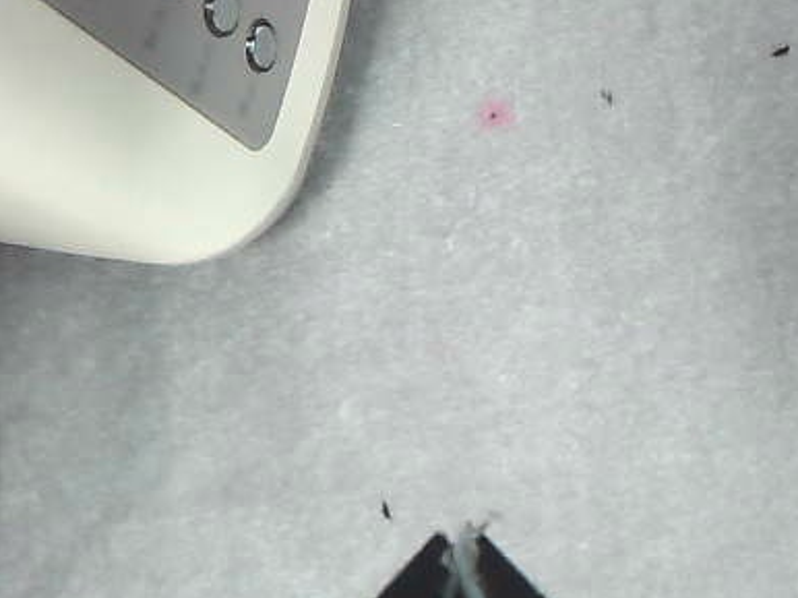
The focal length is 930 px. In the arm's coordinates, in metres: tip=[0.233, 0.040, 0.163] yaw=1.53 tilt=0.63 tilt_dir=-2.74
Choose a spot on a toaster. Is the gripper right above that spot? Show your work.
Toaster: pixel (79, 65)
Where the gripper would land: (617, 552)
Gap right in the picture ≈ -0.094 m
Gap up in the picture ≈ 0.100 m
Picture right, in the arm's axes = (cos(yaw), sin(yaw)) = (cos(1.53), sin(1.53)) = (0.041, 0.999)
Picture up, in the arm's axes = (-sin(yaw), cos(yaw)) = (-0.999, 0.041)
Move = gap right × picture right + gap up × picture up = -0.094 × (0.041, 0.999) + 0.100 × (-0.999, 0.041) = (-0.104, -0.090) m
New position = tip + move = (0.233, 0.040) + (-0.104, -0.090) = (0.129, -0.050) m
Distance to move = √((-0.104)² + (-0.090)²) = 0.138 m
Lined up (within 0.02 m)? 0.138 ≥ 0.02, so no
